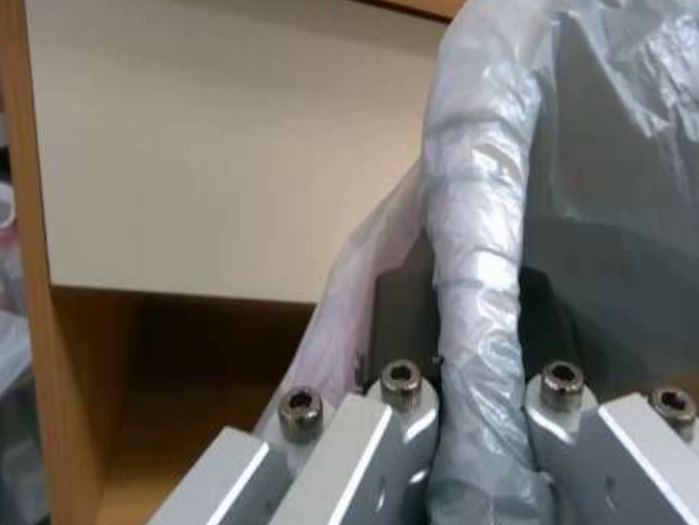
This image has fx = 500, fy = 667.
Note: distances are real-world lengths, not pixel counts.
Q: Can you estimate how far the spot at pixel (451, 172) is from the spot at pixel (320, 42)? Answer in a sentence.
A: In the real scene, the spot at pixel (320, 42) and the spot at pixel (451, 172) are separated by 168 mm, point to point.
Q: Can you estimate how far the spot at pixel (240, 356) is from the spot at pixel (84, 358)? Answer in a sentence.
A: In the real scene, the spot at pixel (84, 358) and the spot at pixel (240, 356) are separated by 248 mm, point to point.
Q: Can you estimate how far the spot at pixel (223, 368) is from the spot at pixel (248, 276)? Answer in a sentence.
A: In the real scene, the spot at pixel (248, 276) and the spot at pixel (223, 368) are separated by 303 mm, point to point.
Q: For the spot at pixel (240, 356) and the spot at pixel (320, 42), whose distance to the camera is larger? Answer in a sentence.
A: Looking at the spot at pixel (240, 356) and the spot at pixel (320, 42), the one further back is the spot at pixel (240, 356).
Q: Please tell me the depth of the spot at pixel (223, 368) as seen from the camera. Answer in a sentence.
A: The spot at pixel (223, 368) appears at a camera distance of 595 mm.
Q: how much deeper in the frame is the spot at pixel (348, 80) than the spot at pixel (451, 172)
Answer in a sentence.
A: The depth of the spot at pixel (348, 80) minus the depth of the spot at pixel (451, 172) comes out to 158 mm.
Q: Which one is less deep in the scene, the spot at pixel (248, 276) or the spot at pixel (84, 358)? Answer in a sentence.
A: Measured from the camera, the closer of the spot at pixel (248, 276) and the spot at pixel (84, 358) is the spot at pixel (248, 276).
